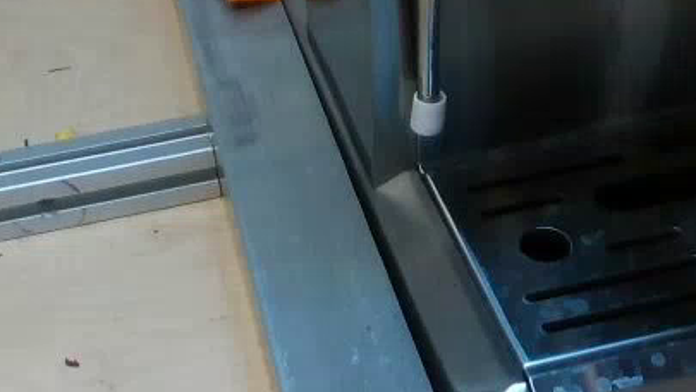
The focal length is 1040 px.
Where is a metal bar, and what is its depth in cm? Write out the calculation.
Location: (303, 277)
Endpoints: (228, 204), (348, 174)
Size in pixels = sqrt((348 - 228)**2 + (204 - 174)**2) = 124 px
Real size ~ 5.2 cm
Distance from the camera = focal length * real size / size in pixels = 1040 * 5.2 / 124 = 43.6 cm
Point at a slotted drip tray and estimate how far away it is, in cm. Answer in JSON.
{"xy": [681, 251], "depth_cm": 38.4}
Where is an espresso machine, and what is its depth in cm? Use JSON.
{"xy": [494, 296], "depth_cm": 37.4}
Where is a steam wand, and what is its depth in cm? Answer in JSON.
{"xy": [427, 19], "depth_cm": 37.0}
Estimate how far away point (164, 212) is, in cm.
50.9
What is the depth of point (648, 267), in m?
0.380
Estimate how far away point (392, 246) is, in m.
0.406
